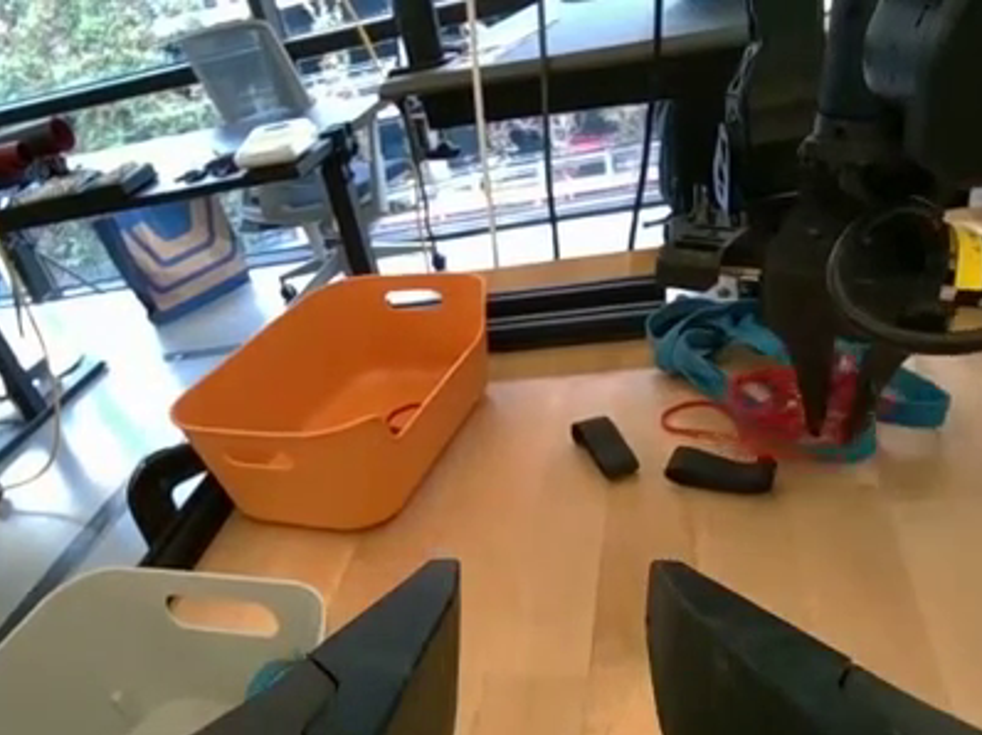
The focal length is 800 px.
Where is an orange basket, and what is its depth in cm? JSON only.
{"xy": [314, 469], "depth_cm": 43.6}
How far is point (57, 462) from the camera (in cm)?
255.4
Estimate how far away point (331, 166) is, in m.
2.01
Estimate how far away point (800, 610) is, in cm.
34.7
